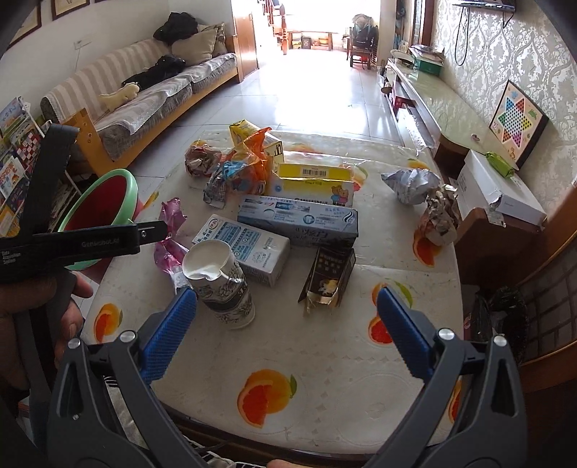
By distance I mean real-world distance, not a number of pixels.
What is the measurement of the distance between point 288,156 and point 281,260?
0.775 feet

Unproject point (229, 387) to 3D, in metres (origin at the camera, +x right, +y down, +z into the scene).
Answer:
(-0.061, 0.174, 0.185)

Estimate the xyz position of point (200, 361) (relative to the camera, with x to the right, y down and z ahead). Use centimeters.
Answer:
(-9.8, 15.4, 20.3)

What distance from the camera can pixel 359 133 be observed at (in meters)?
1.277

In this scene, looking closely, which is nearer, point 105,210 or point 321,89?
point 105,210

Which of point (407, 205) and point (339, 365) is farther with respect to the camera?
point (407, 205)

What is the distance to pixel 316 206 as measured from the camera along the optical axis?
26.8cm

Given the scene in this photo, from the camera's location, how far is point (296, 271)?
270 mm

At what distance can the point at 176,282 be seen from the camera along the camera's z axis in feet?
0.734

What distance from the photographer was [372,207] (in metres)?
0.325

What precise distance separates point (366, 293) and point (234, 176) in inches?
8.15

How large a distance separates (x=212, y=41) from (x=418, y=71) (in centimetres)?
184.5

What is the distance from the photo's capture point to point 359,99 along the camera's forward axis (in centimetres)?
165.1

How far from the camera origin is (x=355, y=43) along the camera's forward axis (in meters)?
2.187

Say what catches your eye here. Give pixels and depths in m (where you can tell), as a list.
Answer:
- long striped sofa [144,97]: 1.059 m
- crushed white paper cup [220,284]: 0.186 m
- star-shaped board game [518,120]
- soft toy [119,97]: 1.029 m

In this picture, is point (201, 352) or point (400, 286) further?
point (400, 286)

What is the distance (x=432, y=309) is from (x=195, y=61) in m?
2.300

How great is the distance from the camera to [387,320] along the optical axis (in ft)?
0.305
